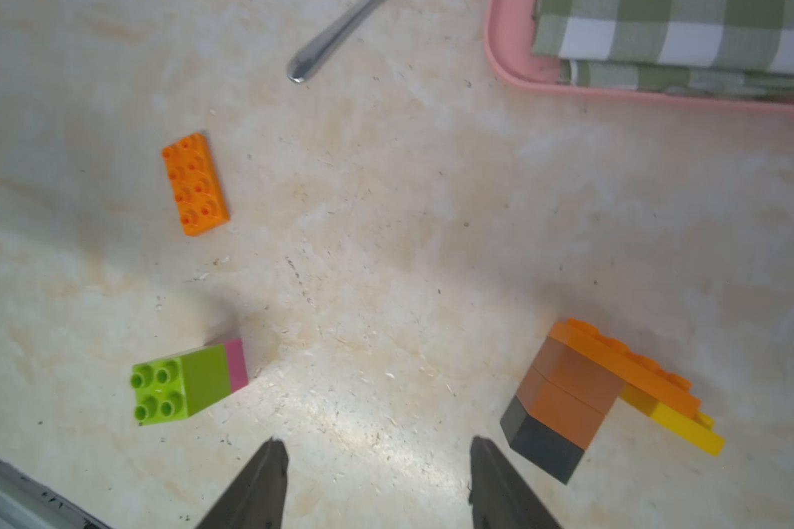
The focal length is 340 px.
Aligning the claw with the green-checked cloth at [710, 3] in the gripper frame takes 0.171m to the right and 0.119m up.
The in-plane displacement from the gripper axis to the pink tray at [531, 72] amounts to 0.091m to the right and 0.089m up.
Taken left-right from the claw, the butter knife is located 0.055m to the left.
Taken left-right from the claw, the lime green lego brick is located 0.111m to the left.
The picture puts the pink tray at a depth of 0.205m.
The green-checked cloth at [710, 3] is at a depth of 0.175m.
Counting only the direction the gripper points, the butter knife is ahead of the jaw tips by 0.204m.
